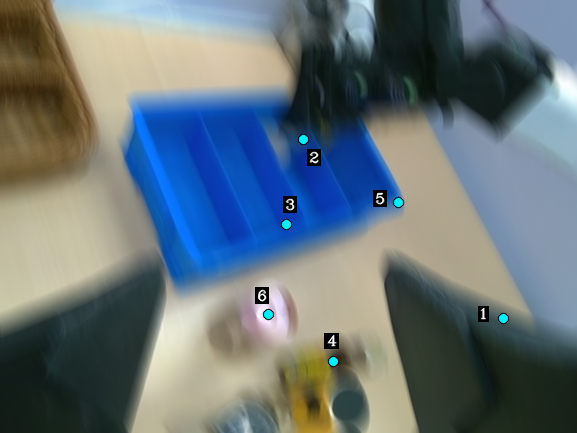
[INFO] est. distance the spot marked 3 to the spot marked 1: 0.459 metres
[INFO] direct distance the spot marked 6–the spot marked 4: 0.082 metres
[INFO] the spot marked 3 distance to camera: 0.544 metres
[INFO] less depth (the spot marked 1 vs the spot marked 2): the spot marked 1
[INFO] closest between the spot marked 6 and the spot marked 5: the spot marked 6
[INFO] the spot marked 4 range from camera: 0.396 metres
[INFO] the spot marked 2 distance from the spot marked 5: 0.166 metres
